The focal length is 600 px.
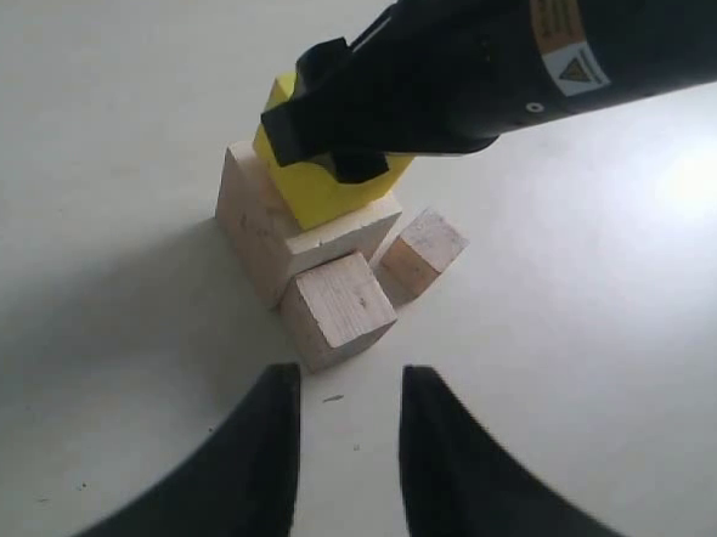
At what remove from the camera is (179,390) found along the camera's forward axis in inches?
14.11

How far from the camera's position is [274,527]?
89mm

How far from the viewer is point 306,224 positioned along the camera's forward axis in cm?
33.1

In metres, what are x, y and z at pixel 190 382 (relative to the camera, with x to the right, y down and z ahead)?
(-0.101, 0.068, 0.363)

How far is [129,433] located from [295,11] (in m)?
0.386

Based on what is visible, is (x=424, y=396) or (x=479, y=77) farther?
(x=479, y=77)

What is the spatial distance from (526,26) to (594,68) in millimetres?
22

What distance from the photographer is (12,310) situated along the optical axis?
35.1cm

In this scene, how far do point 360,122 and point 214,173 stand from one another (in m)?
0.236

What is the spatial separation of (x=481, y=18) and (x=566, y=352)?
33.2 cm

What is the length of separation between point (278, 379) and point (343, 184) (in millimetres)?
192

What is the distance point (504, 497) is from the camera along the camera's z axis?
2.94 inches

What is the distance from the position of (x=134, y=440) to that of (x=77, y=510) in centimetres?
4.3

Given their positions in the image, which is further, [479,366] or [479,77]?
[479,366]

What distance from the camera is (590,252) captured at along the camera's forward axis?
50.6cm

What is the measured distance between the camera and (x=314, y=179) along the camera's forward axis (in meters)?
0.304

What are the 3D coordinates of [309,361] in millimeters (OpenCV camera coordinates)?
(-32, 59, 384)

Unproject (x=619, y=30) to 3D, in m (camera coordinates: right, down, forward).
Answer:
(0.065, -0.060, 0.150)

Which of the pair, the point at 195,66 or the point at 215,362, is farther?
the point at 195,66

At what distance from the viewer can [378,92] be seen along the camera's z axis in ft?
0.694

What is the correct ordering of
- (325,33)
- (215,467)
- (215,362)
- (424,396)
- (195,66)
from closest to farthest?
(215,467), (424,396), (215,362), (195,66), (325,33)

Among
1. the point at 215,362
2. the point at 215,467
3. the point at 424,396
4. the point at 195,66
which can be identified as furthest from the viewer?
the point at 195,66

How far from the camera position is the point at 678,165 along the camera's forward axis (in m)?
0.591
